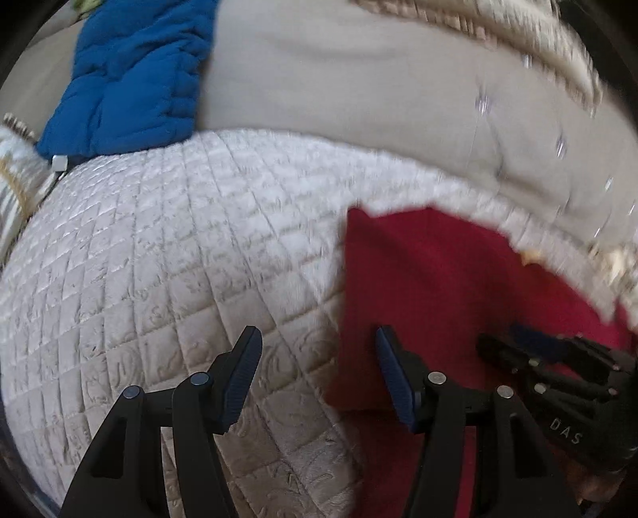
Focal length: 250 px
Input: How far does pixel 121,372 lie from the point of view of this shot? Roughly is fine.
Output: 11 centimetres
Input: How far does pixel 236,68 lie from the point of view of this shot? Roughly is fine.
Output: 30 centimetres
Input: How far does pixel 136,330 lie from the point of view of this shot? Roughly is fine.
Output: 13 centimetres
Input: How far does pixel 304,136 lie from the point of view of this shot? Roughly is fine.
Output: 35 centimetres
Input: How far does pixel 335,132 lie from the point of view of this shot? Roughly is fine.
Output: 34 centimetres
